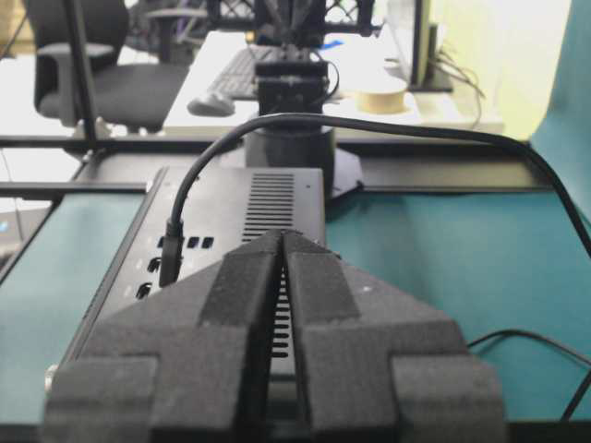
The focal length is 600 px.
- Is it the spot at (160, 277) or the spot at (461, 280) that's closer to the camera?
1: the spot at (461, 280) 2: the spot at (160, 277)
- 2: the spot at (160, 277)
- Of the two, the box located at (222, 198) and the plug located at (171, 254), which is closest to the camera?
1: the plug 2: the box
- 1: the plug
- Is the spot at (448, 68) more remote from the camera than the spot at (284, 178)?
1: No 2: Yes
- 2: Yes
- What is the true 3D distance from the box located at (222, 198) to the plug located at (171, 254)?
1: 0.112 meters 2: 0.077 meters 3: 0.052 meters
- 1: 0.112 meters
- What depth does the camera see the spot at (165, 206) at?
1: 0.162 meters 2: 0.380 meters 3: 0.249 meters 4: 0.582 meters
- 2: 0.380 meters
